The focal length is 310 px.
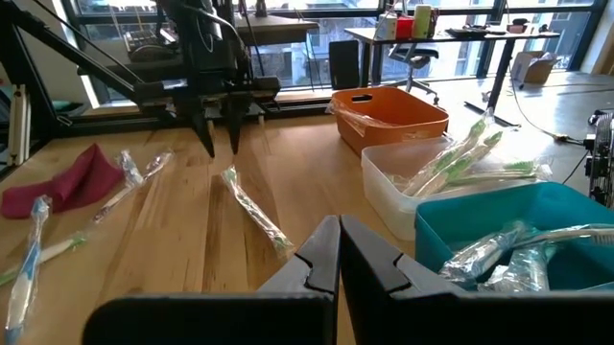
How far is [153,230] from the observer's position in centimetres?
37.1

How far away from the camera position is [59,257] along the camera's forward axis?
1.088ft

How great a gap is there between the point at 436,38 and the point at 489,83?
6.319 feet

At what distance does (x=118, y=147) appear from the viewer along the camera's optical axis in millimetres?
571

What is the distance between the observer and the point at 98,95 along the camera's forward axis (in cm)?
283.3

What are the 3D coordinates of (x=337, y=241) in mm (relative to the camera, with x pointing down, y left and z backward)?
(18, -6, -82)

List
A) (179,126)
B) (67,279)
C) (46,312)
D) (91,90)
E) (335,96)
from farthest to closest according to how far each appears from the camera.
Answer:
(91,90) → (179,126) → (335,96) → (67,279) → (46,312)

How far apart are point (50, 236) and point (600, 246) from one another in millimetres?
596

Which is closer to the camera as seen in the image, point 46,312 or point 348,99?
point 46,312

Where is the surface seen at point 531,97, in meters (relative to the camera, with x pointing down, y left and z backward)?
(-0.855, -2.488, -3.517)

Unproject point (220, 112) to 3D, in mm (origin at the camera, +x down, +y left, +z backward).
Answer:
(-124, 193, -645)

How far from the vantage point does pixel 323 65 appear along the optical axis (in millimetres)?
3580

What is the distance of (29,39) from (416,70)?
3684 mm

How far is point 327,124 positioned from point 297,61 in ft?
10.13

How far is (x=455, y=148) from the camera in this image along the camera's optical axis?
1.305 ft

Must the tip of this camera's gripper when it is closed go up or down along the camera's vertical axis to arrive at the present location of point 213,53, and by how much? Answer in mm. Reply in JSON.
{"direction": "up", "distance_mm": 157}

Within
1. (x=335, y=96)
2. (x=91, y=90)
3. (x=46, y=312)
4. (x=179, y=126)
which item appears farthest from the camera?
(x=91, y=90)

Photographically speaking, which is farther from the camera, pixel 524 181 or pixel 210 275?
pixel 524 181

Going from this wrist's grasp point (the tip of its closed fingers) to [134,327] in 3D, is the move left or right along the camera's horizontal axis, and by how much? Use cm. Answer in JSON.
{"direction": "left", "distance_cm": 3.0}

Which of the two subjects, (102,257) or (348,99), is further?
(348,99)

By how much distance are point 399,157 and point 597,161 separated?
1627mm

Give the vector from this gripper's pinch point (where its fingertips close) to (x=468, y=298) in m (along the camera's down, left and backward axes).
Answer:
(-0.004, -0.008, 0.073)

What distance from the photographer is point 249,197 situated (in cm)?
43.3

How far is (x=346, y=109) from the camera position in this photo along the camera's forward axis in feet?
1.84

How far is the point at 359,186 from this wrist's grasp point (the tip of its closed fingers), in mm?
355

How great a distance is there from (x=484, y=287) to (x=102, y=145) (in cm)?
64.7

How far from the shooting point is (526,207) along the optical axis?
0.35 meters
